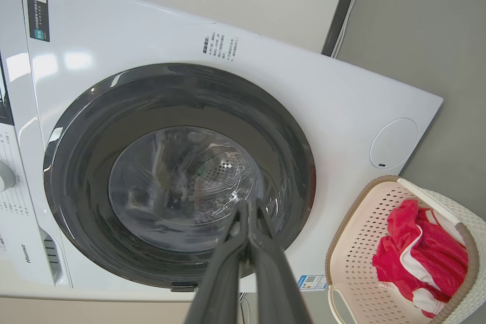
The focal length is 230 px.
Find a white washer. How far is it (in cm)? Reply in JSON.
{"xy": [80, 68], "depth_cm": 30.9}
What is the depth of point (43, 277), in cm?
49.3
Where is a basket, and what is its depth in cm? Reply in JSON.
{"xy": [385, 314], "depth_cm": 44.5}
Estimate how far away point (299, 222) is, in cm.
48.1
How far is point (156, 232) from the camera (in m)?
0.487
